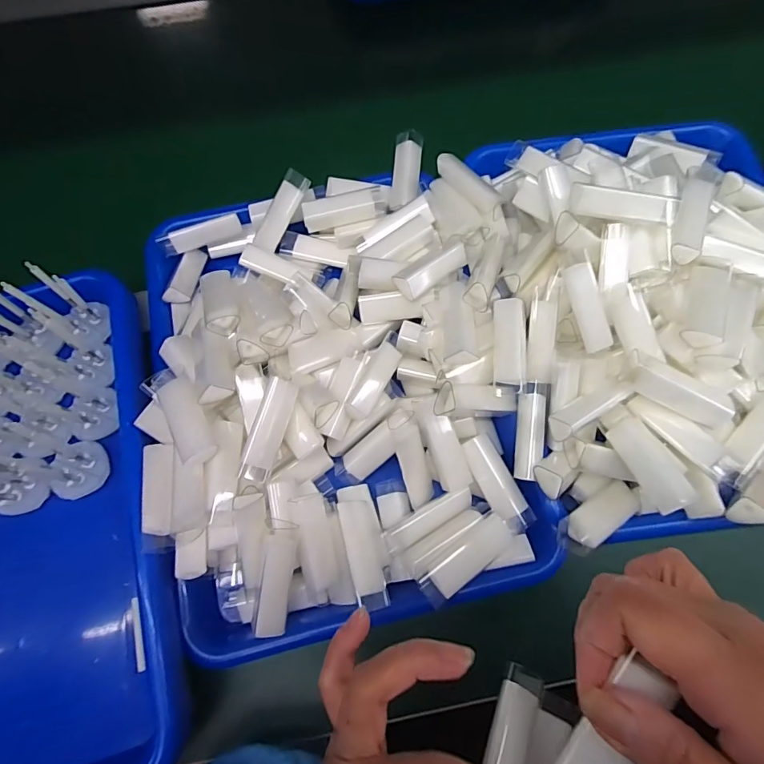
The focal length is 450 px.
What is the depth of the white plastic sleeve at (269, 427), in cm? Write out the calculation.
Edge pixels: (280, 378), (242, 491)
True span ~ 7.4 cm
Span in pixels = sqrt((280 - 242)**2 + (491 - 378)**2) = 119 px
Distance from the camera = focal length * true span / span in pixels = 450 * 7.4 / 119 = 28.0 cm
